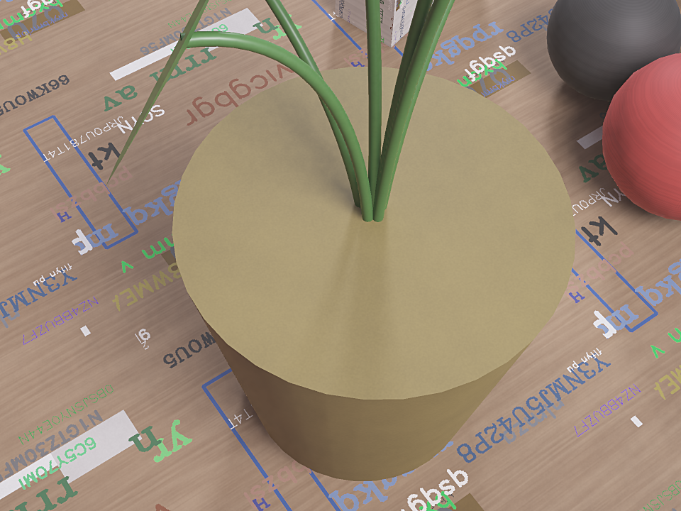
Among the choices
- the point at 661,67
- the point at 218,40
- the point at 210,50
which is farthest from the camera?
the point at 210,50

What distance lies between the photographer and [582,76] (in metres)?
0.522

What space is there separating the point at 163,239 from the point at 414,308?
19.5cm

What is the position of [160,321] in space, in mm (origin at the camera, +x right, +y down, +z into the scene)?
(-81, 30, 479)

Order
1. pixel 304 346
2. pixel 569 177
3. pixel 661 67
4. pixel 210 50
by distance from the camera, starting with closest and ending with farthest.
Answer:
pixel 304 346 < pixel 661 67 < pixel 569 177 < pixel 210 50

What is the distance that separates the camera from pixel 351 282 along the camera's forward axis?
1.140ft

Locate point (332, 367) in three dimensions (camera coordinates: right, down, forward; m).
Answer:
(-0.003, 0.035, 0.331)

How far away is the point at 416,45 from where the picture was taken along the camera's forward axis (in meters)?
0.287

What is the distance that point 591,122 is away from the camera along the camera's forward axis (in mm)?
548

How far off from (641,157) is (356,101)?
0.154 meters

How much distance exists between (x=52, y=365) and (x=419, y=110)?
202mm

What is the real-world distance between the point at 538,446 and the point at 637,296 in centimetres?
9.2

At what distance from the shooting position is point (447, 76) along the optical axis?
56.3 cm

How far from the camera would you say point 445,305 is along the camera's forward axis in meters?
0.344

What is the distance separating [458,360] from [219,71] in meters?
0.282

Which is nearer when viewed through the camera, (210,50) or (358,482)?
(358,482)

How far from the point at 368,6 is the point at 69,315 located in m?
0.249

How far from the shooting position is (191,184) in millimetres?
368

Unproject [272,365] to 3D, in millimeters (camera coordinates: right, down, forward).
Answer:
(-21, 34, 331)

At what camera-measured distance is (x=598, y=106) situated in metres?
0.554

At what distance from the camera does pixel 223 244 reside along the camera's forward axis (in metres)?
0.355

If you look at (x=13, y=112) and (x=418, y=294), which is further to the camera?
(x=13, y=112)
